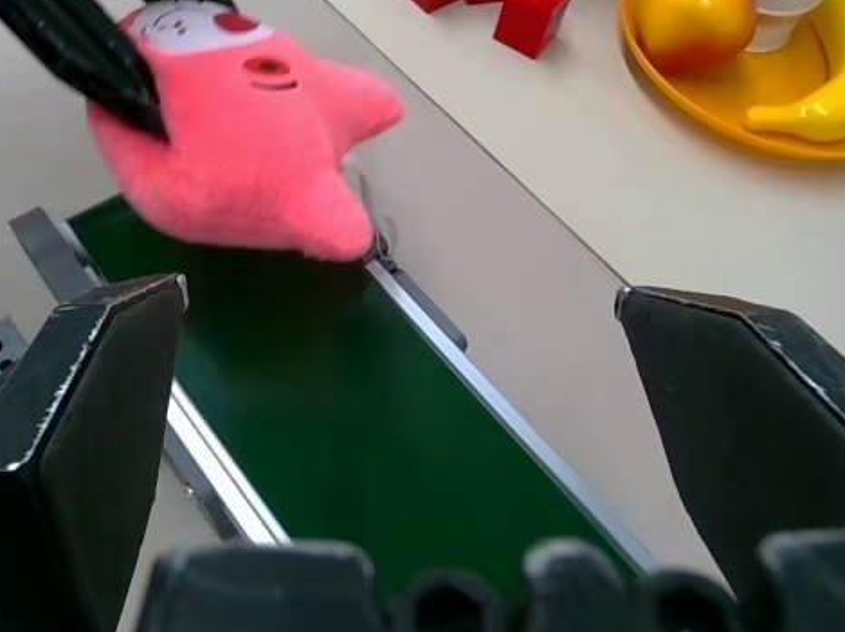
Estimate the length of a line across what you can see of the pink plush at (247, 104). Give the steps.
Real size ≈ 6.4 cm
Opposite edges: (214, 243), (266, 28)
Size in pixels = sqrt((266 - 214)^2 + (243 - 28)^2) = 221 px
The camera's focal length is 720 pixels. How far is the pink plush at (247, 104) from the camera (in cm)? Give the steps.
Distance = focal length * real size / size in pixels = 720 * 6.4 / 221 = 20.9 cm
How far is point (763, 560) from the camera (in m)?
0.050
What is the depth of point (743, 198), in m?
0.392
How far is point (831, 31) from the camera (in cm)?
43.3
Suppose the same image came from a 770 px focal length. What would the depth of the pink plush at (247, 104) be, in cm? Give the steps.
Distance = focal length * real size / size in pixels = 770 * 6.4 / 221 = 22.3 cm
